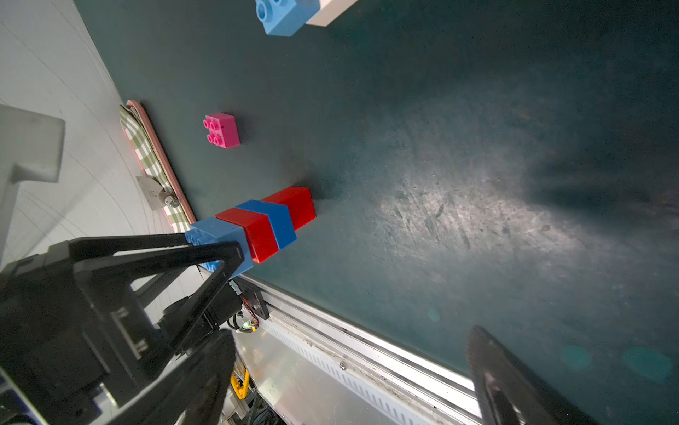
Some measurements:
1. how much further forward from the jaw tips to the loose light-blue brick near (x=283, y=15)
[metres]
Only counting the approach direction, the loose light-blue brick near (x=283, y=15) is forward of the fingertip plane by 0.10 m.
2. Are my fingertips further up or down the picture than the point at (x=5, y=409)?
The fingertips are further up in the picture.
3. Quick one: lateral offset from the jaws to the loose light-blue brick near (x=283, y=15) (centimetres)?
To line the gripper up with the loose light-blue brick near (x=283, y=15), it needs to move 3 cm left.
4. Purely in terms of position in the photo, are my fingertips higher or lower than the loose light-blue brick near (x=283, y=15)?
The fingertips are lower in the photo.
